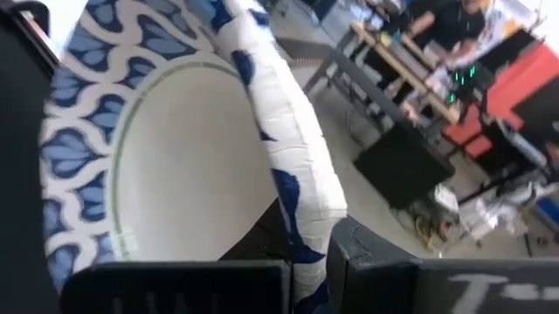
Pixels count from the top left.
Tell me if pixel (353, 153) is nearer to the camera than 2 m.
Nope.
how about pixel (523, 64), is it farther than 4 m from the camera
Nope.
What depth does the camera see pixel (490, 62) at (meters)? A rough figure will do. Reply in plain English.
As far as I can tell, pixel (490, 62) is 2.9 m from the camera.
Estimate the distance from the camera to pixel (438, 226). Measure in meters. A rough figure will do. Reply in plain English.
From the viewpoint of this photo, pixel (438, 226) is 2.6 m away.
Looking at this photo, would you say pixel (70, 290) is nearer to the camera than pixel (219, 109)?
Yep.
